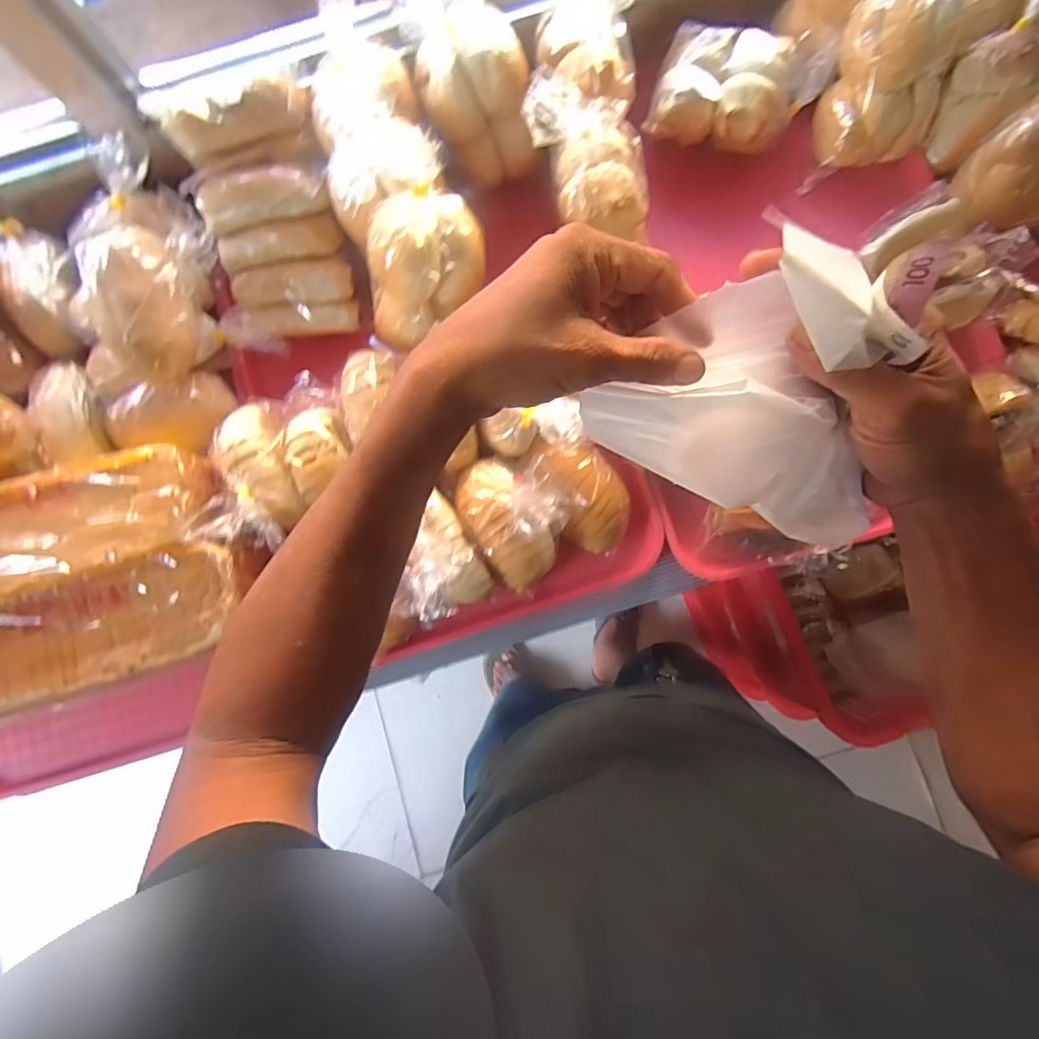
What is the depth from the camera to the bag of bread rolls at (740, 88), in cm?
58.0
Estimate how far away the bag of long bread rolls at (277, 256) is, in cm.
57.8
